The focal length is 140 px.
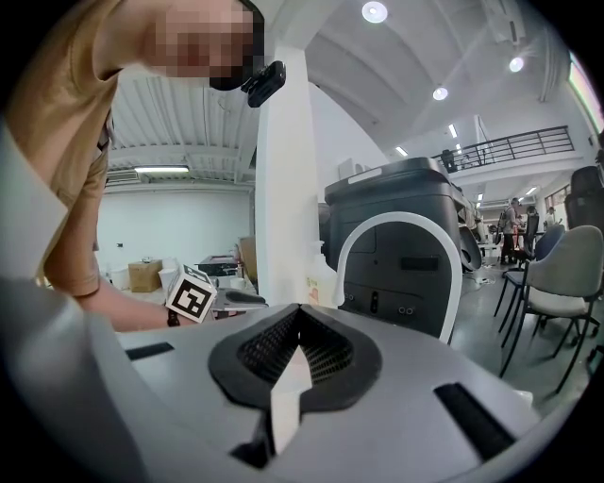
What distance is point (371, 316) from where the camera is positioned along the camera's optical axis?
474 millimetres

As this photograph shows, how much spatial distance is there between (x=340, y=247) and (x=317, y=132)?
1956 millimetres

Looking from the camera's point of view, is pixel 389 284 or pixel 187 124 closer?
pixel 389 284

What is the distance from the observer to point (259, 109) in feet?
4.371

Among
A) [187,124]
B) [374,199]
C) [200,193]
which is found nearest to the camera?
[374,199]

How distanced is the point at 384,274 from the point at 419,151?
5.988 meters

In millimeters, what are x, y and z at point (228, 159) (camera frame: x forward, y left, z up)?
(2712, 1573, 1687)

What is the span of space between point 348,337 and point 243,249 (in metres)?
1.608

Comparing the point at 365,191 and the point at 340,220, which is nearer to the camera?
the point at 365,191

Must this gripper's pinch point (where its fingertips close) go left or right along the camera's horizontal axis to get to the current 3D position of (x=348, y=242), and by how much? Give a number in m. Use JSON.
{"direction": "right", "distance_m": 0.095}

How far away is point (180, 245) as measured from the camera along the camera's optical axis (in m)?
3.135

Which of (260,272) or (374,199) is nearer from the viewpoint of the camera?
(374,199)

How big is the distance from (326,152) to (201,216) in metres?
3.463

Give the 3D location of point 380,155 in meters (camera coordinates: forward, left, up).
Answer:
(2.541, -1.686, 1.726)

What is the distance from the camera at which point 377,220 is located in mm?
216

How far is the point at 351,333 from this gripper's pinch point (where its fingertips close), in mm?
54

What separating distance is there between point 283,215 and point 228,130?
239.8cm

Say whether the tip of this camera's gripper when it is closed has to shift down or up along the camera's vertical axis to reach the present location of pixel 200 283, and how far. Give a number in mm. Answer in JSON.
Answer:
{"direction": "down", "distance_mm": 22}

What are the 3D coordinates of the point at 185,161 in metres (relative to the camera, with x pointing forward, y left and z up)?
(2.141, 2.248, 1.466)

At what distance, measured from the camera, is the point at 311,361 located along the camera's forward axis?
8.6 centimetres

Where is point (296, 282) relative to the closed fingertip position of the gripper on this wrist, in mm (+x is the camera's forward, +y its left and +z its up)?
(459, 9, -133)

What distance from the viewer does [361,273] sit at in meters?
0.518

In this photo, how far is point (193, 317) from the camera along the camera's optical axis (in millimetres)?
183

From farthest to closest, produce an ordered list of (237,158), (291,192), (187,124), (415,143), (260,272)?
(415,143), (237,158), (187,124), (260,272), (291,192)

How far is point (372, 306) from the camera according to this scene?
18.73 inches

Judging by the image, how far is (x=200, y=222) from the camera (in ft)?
11.056

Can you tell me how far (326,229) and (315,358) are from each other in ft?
2.322
